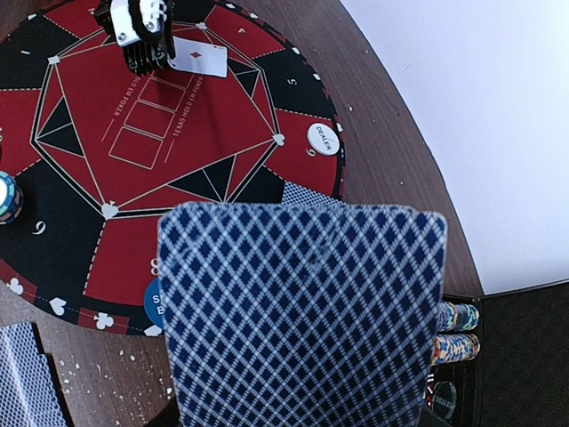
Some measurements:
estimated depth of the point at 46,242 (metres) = 0.193
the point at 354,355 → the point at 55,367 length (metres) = 0.244
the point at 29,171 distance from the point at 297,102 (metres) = 0.325
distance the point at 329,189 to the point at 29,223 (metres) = 0.316
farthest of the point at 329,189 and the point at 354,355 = point at 329,189
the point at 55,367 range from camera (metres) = 0.165
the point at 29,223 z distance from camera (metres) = 0.189
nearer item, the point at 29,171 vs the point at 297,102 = point at 29,171
